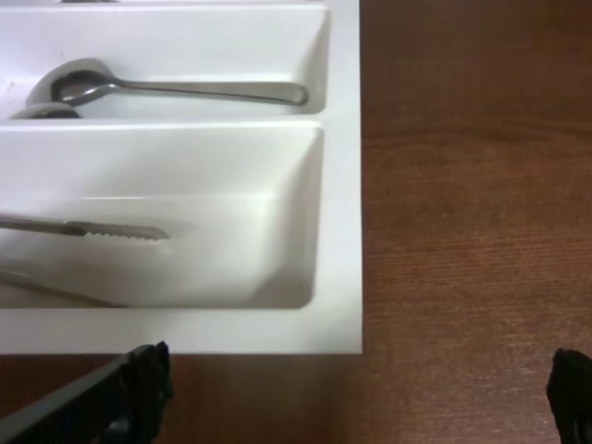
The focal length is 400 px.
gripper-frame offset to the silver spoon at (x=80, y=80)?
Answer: left: 18.4 cm, then up: 4.6 cm, then forward: 20.5 cm
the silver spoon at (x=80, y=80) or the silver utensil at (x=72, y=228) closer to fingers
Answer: the silver utensil
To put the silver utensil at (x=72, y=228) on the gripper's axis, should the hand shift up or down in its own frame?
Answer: down
